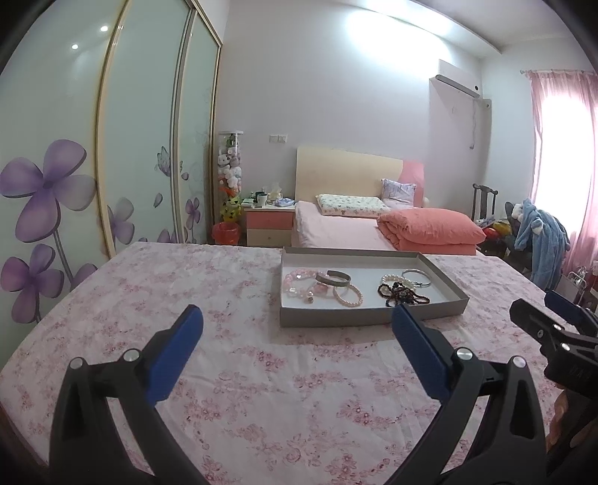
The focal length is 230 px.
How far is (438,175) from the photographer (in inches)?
93.85

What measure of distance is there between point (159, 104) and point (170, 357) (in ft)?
5.019

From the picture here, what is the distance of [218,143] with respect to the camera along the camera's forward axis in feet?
6.737

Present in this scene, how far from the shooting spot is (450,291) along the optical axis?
1.195 ft

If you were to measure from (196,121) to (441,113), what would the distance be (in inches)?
108.03

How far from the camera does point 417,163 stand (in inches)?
89.79

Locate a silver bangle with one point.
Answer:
(416, 278)

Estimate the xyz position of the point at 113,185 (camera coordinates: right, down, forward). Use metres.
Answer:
(-0.843, -0.263, 0.773)

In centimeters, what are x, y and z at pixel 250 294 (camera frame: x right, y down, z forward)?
(-7.9, 8.5, 37.1)

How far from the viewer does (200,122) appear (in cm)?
170.1

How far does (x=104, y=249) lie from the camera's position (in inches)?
27.62

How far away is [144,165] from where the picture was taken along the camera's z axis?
102.5 cm

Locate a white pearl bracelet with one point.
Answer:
[392,279]

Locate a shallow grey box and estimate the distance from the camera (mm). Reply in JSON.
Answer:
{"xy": [336, 321], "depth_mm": 300}

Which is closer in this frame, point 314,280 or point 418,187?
point 314,280

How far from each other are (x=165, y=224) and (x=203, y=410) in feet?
4.769

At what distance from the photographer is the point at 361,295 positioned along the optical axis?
0.374 m

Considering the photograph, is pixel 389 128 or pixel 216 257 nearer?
pixel 216 257

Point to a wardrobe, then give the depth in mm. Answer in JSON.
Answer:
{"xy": [111, 149], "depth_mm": 706}

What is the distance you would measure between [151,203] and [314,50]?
2203mm

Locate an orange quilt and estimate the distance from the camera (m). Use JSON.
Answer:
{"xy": [430, 227], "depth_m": 1.253}

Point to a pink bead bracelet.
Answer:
[299, 281]

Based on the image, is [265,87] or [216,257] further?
[265,87]
